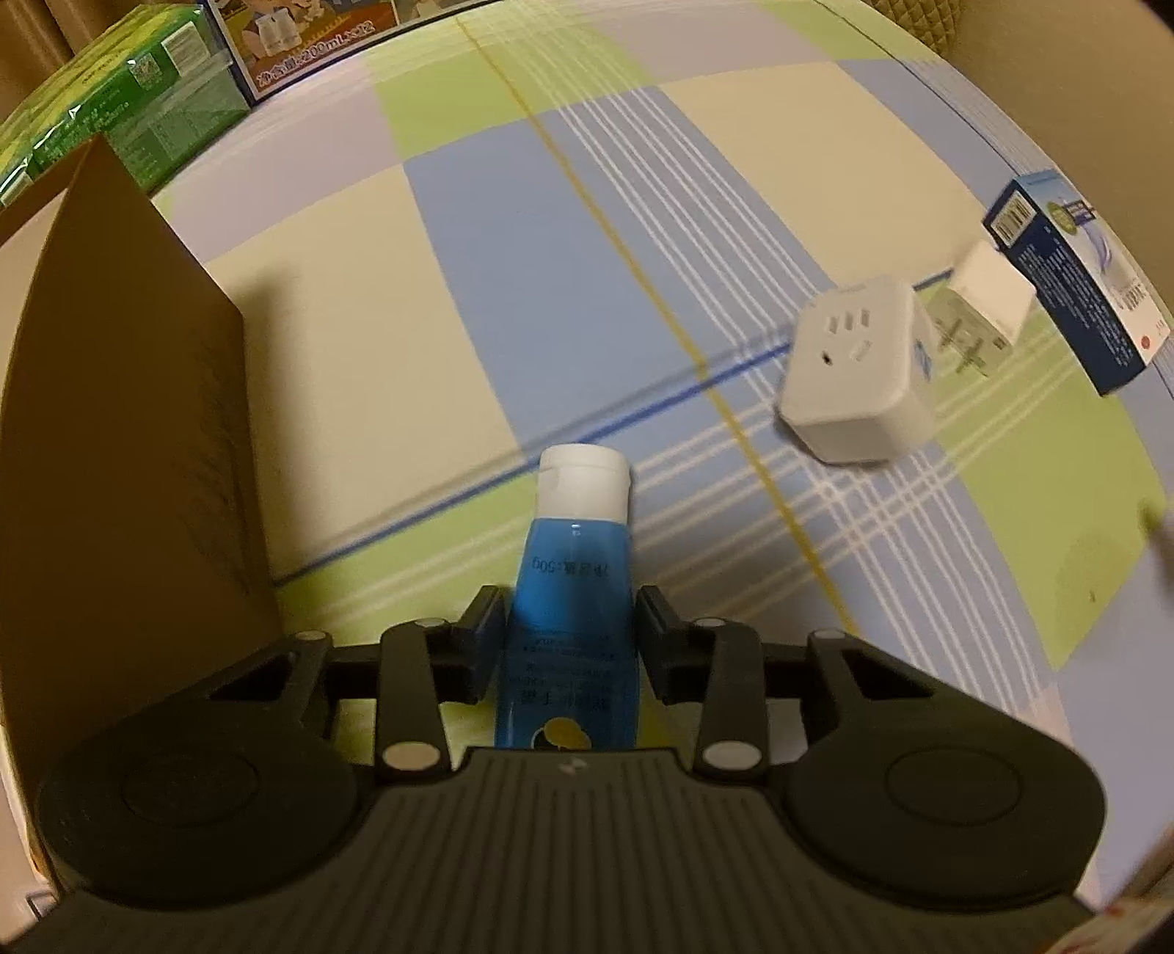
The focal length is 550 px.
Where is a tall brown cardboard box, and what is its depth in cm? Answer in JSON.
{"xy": [132, 548], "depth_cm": 9.9}
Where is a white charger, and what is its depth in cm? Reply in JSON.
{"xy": [853, 395], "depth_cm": 14.7}
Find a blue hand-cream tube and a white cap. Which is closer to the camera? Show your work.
Blue hand-cream tube: pixel (569, 687), depth ≈ 12.6 cm
White cap: pixel (585, 481), depth ≈ 15.3 cm
Depths: 12.6 < 15.3
Answer: blue hand-cream tube
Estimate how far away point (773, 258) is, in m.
0.209
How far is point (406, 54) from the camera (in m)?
0.274
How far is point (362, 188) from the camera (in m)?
0.230
